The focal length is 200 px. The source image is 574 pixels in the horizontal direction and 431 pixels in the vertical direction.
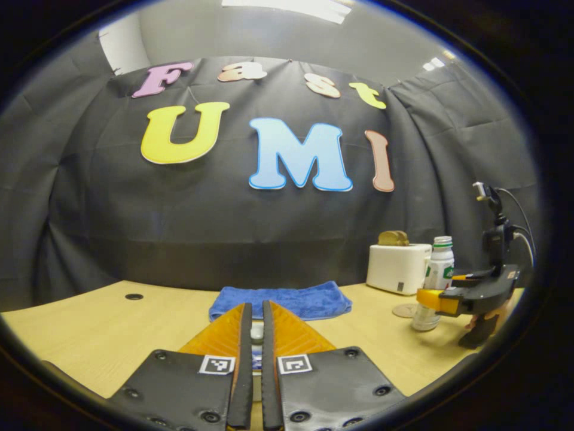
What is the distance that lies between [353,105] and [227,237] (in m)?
0.946

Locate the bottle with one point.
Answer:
(439, 266)

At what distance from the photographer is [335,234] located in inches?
25.88

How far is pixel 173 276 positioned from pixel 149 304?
0.167 meters

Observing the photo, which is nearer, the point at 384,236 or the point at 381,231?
the point at 384,236

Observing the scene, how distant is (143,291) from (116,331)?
286 millimetres

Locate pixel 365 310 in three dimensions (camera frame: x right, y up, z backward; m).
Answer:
(0.222, -0.278, -0.420)

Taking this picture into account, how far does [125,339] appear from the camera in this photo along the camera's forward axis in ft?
0.572

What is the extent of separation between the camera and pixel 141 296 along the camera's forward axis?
399 millimetres

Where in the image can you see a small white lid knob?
(257,332)

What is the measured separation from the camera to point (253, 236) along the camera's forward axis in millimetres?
592

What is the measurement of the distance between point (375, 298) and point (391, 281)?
8.3cm

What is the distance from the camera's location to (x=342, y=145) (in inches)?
28.64

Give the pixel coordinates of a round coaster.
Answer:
(403, 310)

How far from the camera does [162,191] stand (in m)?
0.533

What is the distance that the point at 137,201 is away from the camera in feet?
1.648

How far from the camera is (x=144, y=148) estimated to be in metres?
0.525

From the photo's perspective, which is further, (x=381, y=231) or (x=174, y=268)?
(x=381, y=231)

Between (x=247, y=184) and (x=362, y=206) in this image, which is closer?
(x=247, y=184)

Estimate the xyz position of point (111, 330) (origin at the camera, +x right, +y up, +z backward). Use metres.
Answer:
(-0.324, -0.260, -0.178)
